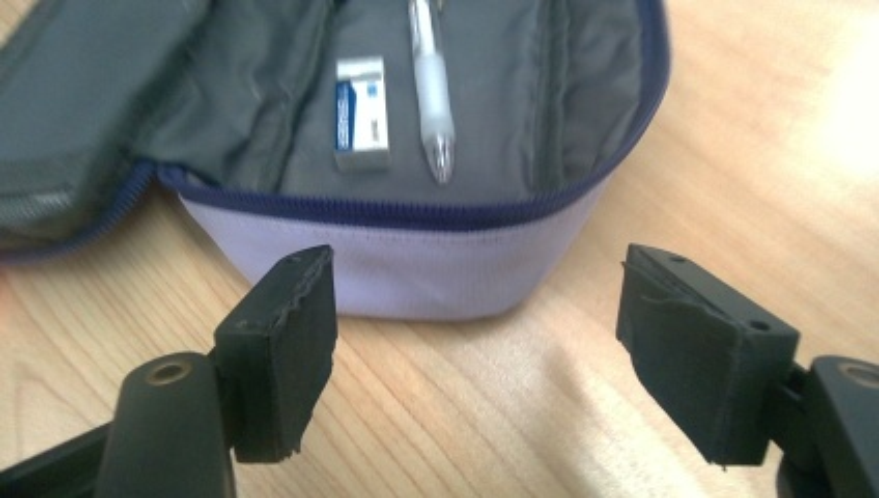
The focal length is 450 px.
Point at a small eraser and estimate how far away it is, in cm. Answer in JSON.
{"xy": [361, 98], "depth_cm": 15.6}
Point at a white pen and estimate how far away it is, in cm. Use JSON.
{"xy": [432, 81], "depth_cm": 16.1}
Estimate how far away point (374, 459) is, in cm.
12.0
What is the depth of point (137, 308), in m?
0.142
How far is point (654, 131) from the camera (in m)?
0.168
